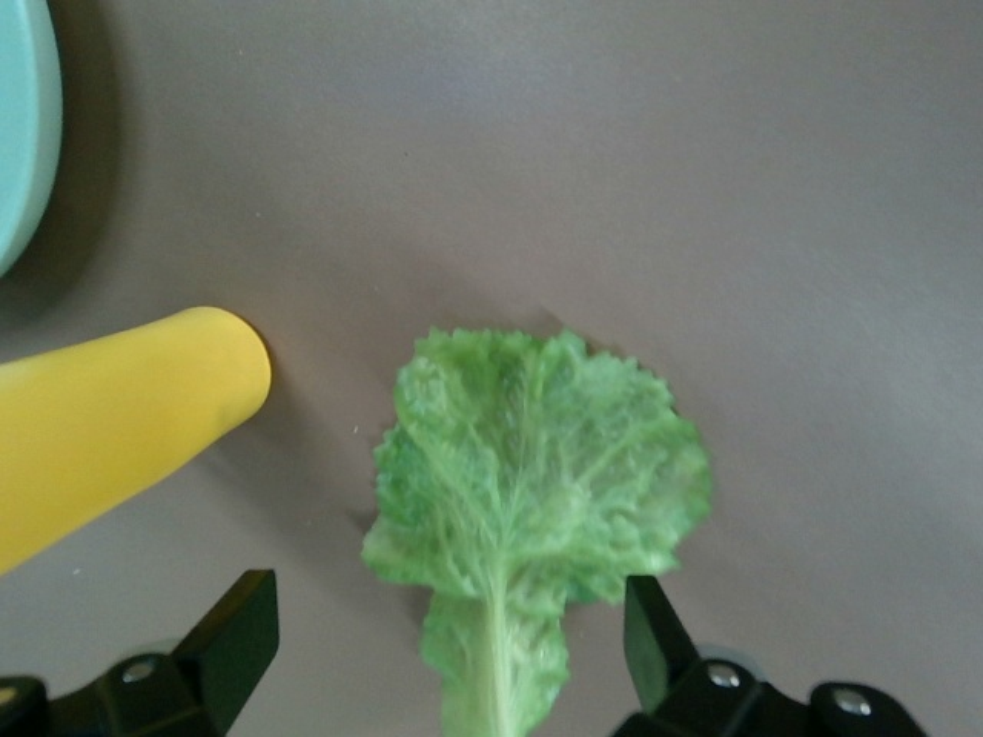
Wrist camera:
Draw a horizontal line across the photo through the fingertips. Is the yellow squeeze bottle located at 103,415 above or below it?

Above

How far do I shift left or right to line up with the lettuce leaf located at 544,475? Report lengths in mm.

28 right

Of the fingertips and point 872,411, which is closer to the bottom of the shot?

The fingertips

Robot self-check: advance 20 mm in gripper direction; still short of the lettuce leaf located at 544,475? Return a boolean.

True

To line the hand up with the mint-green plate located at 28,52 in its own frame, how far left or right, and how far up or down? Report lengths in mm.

130 left, then 153 up

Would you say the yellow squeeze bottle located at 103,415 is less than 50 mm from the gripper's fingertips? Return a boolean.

False

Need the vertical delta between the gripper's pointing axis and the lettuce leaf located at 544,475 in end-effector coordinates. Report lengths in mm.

21 up

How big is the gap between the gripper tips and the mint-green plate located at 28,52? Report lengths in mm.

204

